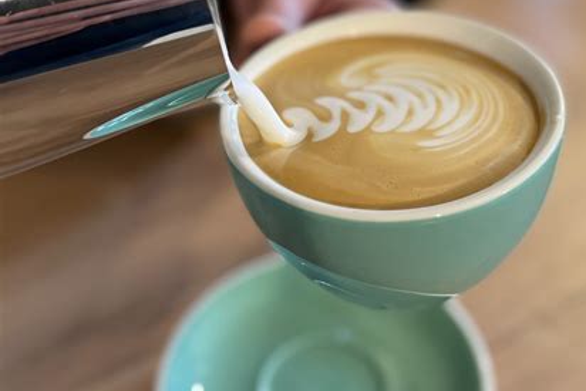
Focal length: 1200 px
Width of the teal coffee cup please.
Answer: approx. 4.3 inches
